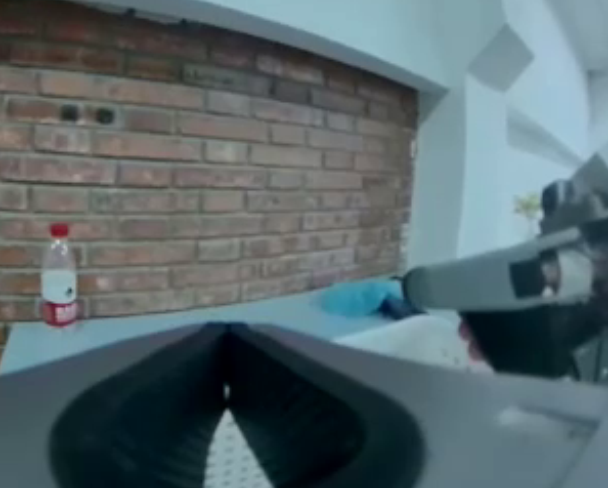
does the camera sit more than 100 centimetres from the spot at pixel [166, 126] No
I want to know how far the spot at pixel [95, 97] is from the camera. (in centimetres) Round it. 47 centimetres
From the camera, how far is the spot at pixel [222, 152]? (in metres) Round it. 0.68 metres
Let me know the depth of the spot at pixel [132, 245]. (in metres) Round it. 0.60 metres
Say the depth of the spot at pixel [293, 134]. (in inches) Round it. 31 inches
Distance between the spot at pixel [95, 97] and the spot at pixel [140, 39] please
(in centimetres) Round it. 16 centimetres
